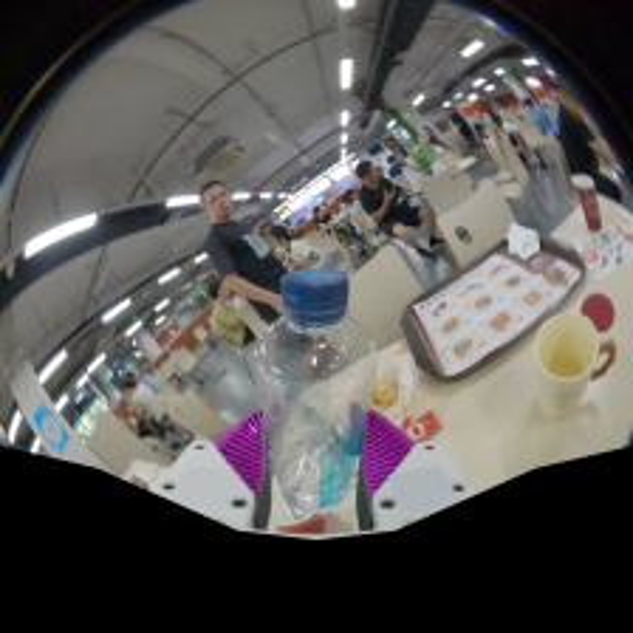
1. I want to know how far the pale worktop at pixel (x=481, y=382) is from the camera. [centimetres] A rough figure will do.
30 centimeters
2. I want to know how far the big printed sheet at pixel (x=487, y=300) is from the camera. [centimetres] A rough figure will do.
41 centimeters
3. I want to know how far the point at (x=527, y=281) is from the camera. [centimetres] A rough figure will do.
35 centimeters
